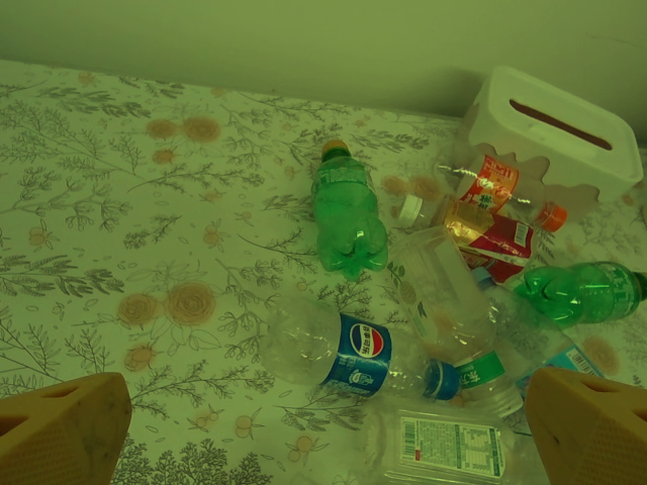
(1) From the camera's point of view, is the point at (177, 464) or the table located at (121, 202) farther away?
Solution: the table located at (121, 202)
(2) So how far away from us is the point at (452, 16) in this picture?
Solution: 47.5 cm
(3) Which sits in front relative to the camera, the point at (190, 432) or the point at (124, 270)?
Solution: the point at (190, 432)
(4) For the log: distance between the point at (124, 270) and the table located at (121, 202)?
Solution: 7.1 cm
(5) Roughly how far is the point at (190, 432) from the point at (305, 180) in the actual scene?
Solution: 26.3 cm
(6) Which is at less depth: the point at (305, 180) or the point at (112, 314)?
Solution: the point at (112, 314)
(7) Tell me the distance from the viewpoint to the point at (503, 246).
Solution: 37.3 cm
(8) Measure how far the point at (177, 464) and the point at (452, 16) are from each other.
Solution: 53.7 cm
